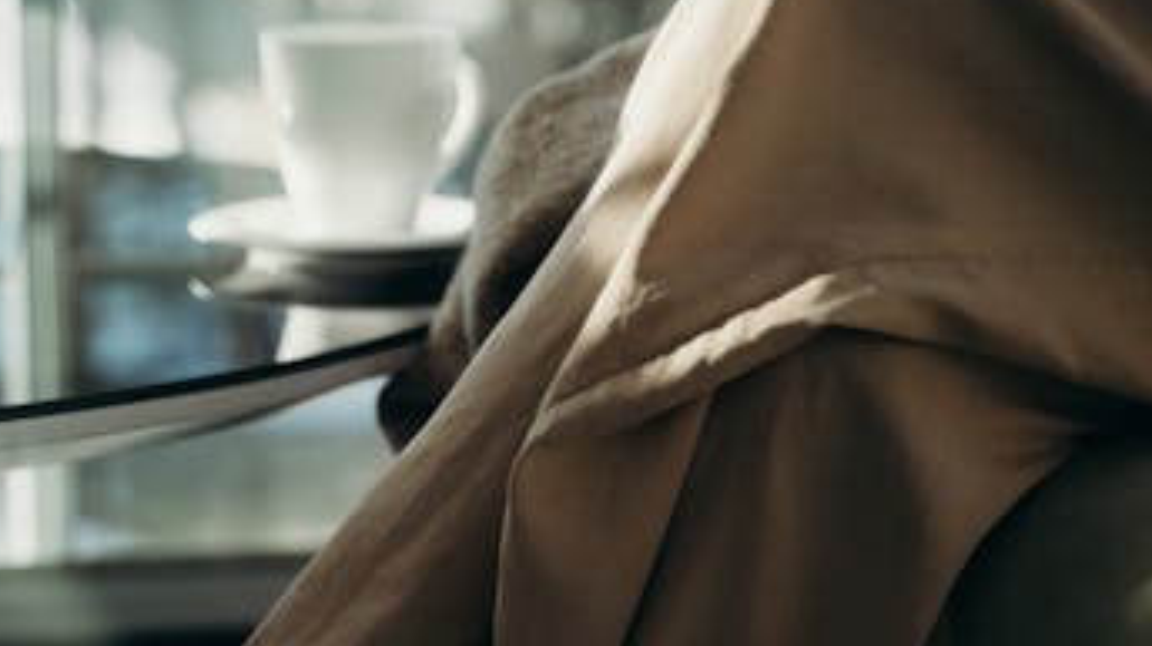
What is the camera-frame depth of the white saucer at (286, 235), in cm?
157.3
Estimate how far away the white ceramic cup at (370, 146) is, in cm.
156.5
